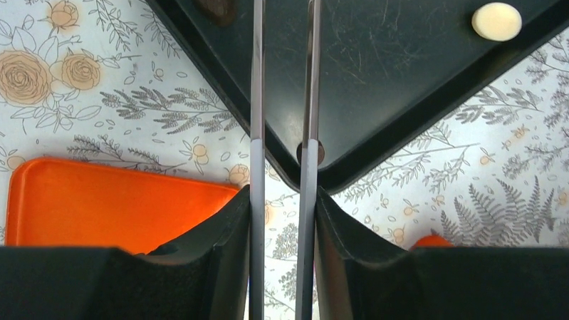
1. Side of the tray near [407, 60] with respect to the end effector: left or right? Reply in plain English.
To center on the tray near [407, 60], the arm must translate right.
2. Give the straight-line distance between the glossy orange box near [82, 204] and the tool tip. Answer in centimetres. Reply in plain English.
The glossy orange box near [82, 204] lies roughly 19.3 cm from the fingertips.
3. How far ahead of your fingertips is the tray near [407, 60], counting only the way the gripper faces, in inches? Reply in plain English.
The along-axis distance from the fingertips to the tray near [407, 60] works out to 5.7 in.
